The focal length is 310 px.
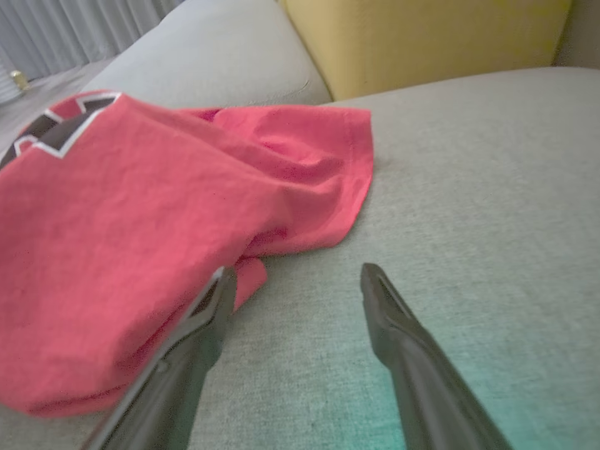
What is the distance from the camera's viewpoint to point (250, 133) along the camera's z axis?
0.211 m

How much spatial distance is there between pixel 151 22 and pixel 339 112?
374.9 cm

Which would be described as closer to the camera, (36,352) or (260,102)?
(36,352)

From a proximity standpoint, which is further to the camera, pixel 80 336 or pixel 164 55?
pixel 164 55

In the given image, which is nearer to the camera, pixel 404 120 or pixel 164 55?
pixel 404 120

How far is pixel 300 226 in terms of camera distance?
162 mm

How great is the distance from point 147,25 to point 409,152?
377.4 centimetres

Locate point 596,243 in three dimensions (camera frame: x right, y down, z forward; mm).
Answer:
(141, 9, 144)

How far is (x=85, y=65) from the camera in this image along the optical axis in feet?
10.114

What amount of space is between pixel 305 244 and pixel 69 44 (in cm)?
414.7

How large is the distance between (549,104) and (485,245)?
18.4 centimetres

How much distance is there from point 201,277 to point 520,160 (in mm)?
204

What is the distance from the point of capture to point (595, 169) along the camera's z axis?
18.2cm

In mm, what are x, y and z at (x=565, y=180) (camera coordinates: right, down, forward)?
(153, -26, 179)

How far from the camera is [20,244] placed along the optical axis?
0.393ft

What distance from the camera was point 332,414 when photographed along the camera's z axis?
107 millimetres

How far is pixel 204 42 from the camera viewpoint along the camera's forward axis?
27.48 inches

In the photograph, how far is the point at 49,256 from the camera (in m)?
0.121

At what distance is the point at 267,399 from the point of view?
0.373ft

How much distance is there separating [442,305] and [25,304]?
6.77 inches

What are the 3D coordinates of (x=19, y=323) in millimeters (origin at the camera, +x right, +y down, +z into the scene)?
(-111, 39, 113)

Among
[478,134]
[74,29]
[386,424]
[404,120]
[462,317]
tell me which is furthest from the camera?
[74,29]

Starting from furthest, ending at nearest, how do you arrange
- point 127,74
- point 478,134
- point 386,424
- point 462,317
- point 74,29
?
point 74,29
point 127,74
point 478,134
point 462,317
point 386,424
